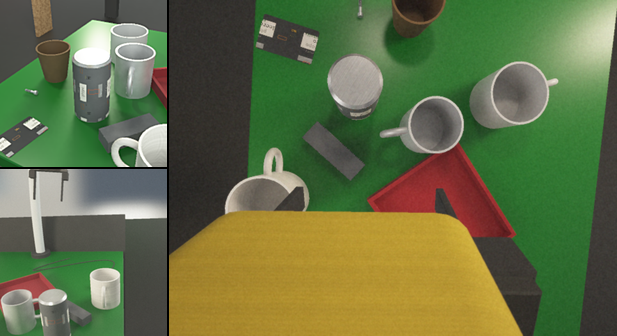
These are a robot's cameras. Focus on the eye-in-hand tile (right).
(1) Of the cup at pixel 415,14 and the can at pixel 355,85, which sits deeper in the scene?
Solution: cup
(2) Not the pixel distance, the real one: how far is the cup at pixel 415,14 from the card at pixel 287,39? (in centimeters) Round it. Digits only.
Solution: 21
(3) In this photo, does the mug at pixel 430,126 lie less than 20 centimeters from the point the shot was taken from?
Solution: no
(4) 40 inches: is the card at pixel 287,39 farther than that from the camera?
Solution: no
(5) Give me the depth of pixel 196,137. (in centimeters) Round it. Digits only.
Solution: 118
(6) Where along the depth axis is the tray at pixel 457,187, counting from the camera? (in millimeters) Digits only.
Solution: 472
